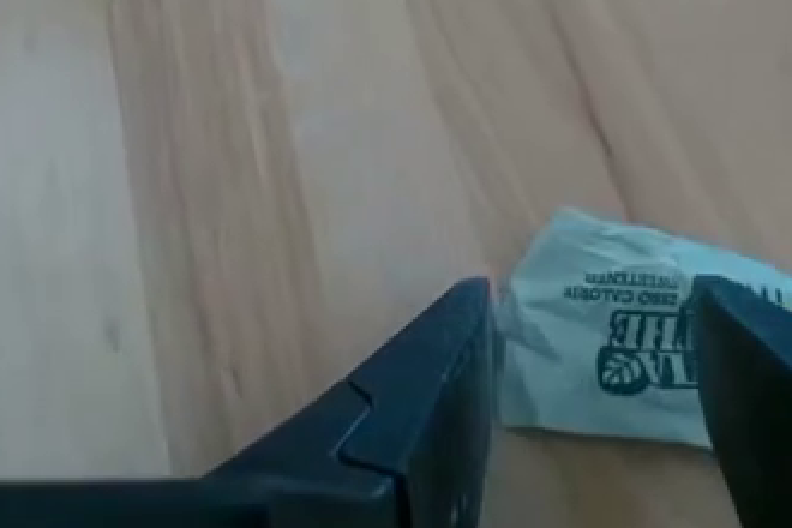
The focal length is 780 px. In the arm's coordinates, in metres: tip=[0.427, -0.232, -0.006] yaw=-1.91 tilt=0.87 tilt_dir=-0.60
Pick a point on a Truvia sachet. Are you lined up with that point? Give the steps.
Truvia sachet: pixel (680, 356)
Where the gripper would land if lowered vertically: (584, 303)
Offset right in the picture ≈ 0.008 m
Offset up in the picture ≈ -0.010 m
Picture right, in the arm's axes = (cos(yaw), sin(yaw)) = (cos(-1.91), sin(-1.91)) = (-0.333, -0.943)
Picture up, in the arm's axes = (-sin(yaw), cos(yaw)) = (0.943, -0.333)
Move = offset right * picture right + offset up * picture up = 0.008 * (-0.333, -0.943) + (-0.010) * (0.943, -0.333) = (-0.012, -0.004) m
Goal = tip + move = (0.427, -0.232) + (-0.012, -0.004) = (0.415, -0.236) m
Length of the move = sqrt((-0.012)^2 + (-0.004)^2) = 0.013 m
Lined up (within 0.02 m)? 0.013 < 0.02, so yes
